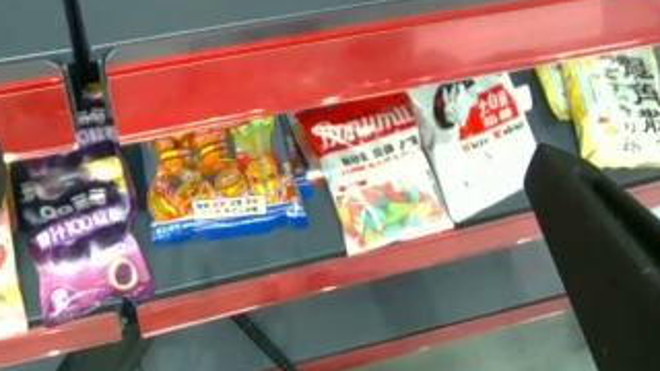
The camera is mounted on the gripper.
[request] I need the actual distance from the sachets at (x=388, y=194) to the spot at pixel (x=312, y=130), not the on-screen one.
[reply] 107 millimetres
[request] Estimate the distance between the camera and the spot at pixel (x=493, y=209).
[reply] 794 millimetres
[request] Is the sachets at (x=388, y=194) more in the foreground than the spot at pixel (x=229, y=345)? (yes/no)
[reply] yes
[request] Which is farther out, the spot at pixel (x=351, y=347) or the spot at pixel (x=139, y=203)?
[reply] the spot at pixel (x=351, y=347)
[request] What's the distance to the spot at pixel (x=473, y=250) from the camera position?
[reply] 813 millimetres
